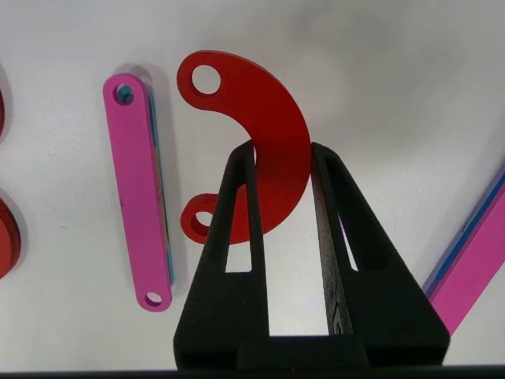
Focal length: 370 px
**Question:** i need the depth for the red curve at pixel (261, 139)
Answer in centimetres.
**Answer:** The depth is 12.3 centimetres.

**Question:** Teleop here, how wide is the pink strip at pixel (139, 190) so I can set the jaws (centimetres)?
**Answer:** Something like 2.2 centimetres.

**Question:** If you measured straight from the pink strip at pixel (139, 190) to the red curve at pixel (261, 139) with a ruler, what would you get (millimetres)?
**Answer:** It's about 85 millimetres.

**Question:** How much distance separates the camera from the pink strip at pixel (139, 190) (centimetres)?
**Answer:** Roughly 18.0 centimetres from the viewpoint.

